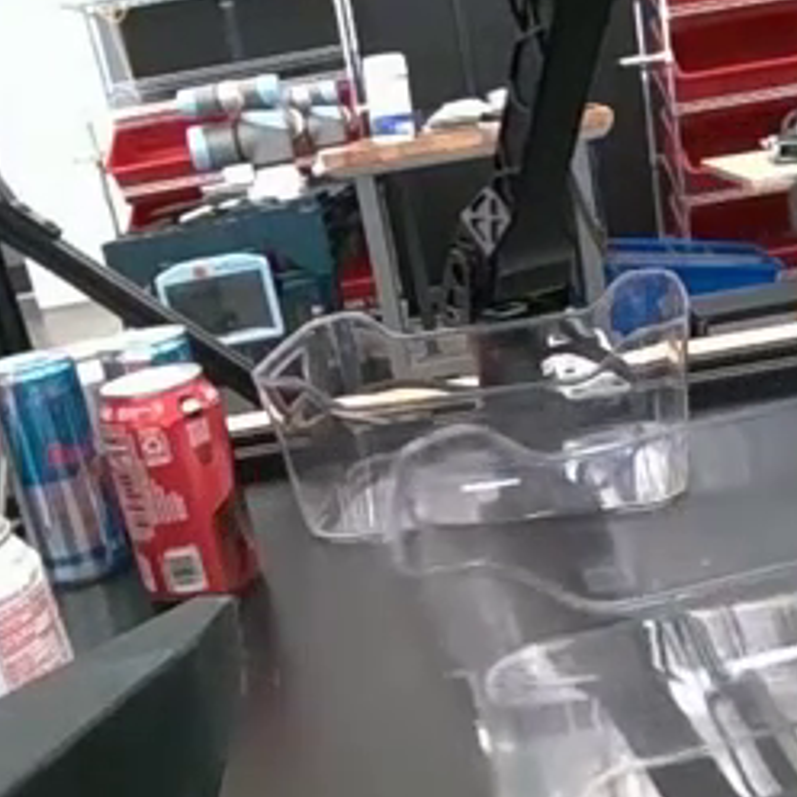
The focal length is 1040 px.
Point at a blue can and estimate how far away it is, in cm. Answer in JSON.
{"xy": [40, 406], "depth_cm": 59.8}
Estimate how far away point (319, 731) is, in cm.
44.1
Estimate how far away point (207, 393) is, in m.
0.557
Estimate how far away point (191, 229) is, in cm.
270.7
